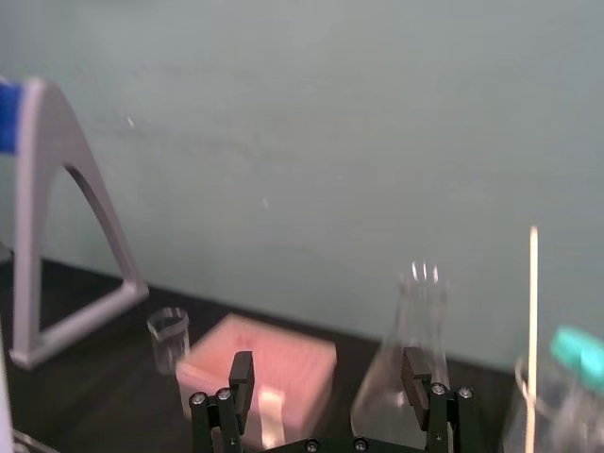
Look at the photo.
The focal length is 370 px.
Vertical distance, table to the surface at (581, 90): 27 centimetres
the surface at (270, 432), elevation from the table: 3 centimetres
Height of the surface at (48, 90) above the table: 26 centimetres
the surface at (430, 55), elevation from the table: 32 centimetres
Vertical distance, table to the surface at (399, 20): 37 centimetres
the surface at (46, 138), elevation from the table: 22 centimetres
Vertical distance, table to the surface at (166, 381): 0 centimetres
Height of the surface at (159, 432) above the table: 0 centimetres
